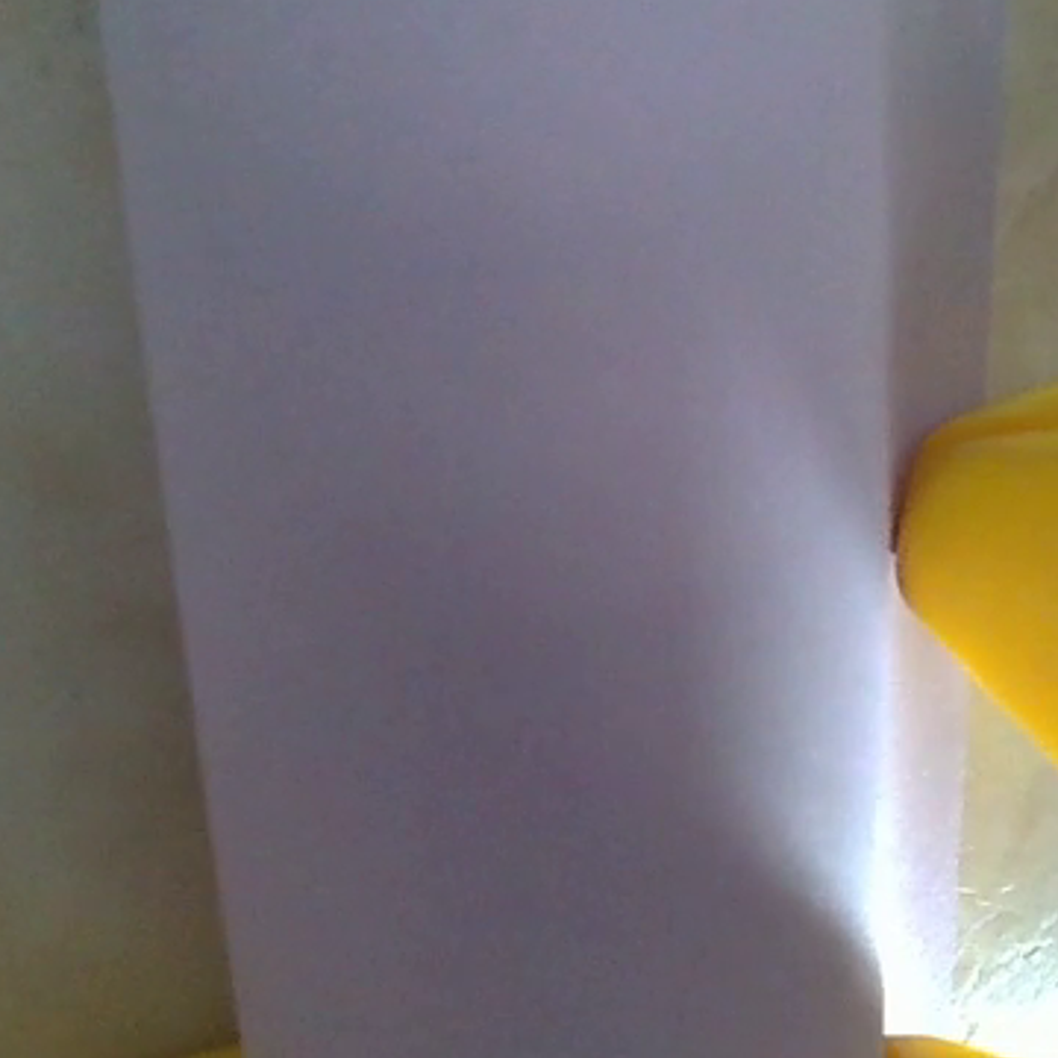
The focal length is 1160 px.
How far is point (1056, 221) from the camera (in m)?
0.122
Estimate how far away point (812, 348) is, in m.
0.064
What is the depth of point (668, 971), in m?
0.066
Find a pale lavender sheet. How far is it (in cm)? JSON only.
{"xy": [515, 233], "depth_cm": 5.6}
